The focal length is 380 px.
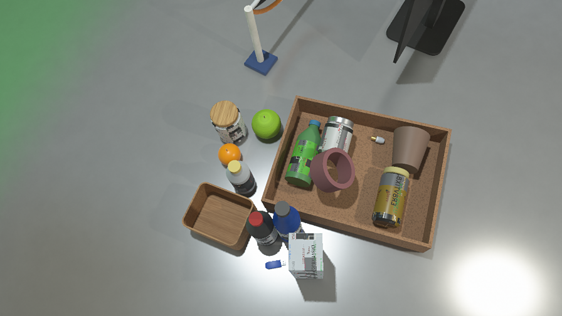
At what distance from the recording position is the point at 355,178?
39.14 inches

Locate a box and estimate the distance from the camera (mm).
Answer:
[305, 255], 745 mm

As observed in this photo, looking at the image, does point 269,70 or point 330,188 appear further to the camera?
point 269,70

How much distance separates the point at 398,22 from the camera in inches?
45.39

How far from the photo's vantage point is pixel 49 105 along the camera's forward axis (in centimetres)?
117.8

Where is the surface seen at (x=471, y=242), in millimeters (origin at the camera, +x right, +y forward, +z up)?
(454, 911, -202)

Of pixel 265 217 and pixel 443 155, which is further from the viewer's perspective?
pixel 443 155

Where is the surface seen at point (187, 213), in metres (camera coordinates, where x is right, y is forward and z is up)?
(-0.228, 0.937, -0.136)

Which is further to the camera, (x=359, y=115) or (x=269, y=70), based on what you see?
(x=269, y=70)

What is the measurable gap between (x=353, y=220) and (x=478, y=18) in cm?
72.6

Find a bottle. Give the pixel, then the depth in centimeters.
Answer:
(240,177), 91.8 centimeters

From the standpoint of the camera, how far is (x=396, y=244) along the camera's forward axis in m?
0.91

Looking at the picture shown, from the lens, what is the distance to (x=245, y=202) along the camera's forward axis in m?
0.98

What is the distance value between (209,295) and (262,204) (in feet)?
0.83

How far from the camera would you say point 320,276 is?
0.86m

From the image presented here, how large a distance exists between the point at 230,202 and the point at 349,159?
0.33 m

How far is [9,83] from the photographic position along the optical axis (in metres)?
1.23

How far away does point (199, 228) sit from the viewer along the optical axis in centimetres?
98.6

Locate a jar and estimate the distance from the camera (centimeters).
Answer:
[228, 121], 96.2 centimeters

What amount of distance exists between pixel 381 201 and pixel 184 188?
1.688 feet
